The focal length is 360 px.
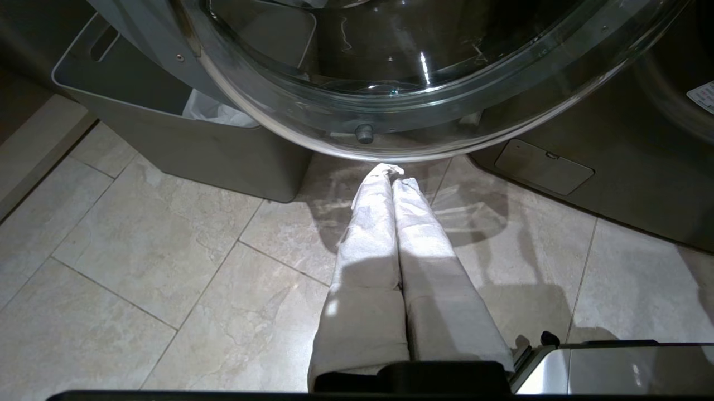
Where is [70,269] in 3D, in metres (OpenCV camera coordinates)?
(-0.617, 0.141, 0.771)

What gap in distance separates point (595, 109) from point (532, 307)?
1.254 feet

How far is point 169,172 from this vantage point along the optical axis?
2.705 ft

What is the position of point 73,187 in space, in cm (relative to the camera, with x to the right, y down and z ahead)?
(-67.1, -3.8, 84.9)

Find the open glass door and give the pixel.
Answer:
(403, 77)

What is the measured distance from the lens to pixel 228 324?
2.321ft

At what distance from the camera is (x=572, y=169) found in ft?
2.251

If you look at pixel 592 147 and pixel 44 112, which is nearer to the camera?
pixel 592 147

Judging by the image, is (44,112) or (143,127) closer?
(143,127)

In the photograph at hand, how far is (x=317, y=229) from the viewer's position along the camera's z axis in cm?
78.0

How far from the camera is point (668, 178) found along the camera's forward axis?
23.97 inches

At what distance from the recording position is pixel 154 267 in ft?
2.502

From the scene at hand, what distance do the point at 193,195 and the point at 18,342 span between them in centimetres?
43.7

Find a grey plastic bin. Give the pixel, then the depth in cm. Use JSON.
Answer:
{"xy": [183, 133], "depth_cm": 60.7}

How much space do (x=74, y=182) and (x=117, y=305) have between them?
339 mm

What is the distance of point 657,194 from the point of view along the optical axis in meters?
0.648

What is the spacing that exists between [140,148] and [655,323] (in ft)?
3.543

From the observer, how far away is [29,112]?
0.900 meters
